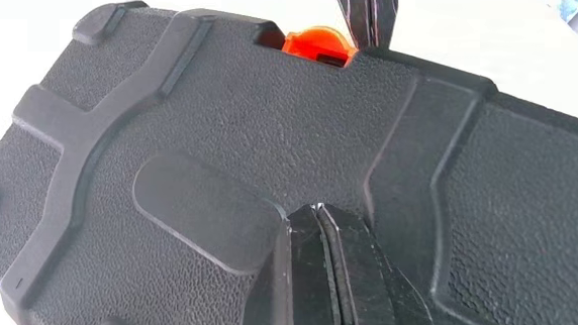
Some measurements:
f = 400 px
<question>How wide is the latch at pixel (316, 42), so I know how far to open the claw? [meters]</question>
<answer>It measures about 0.011 m.</answer>
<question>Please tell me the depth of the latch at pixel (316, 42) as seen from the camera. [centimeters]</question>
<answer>Roughly 13.0 cm.</answer>
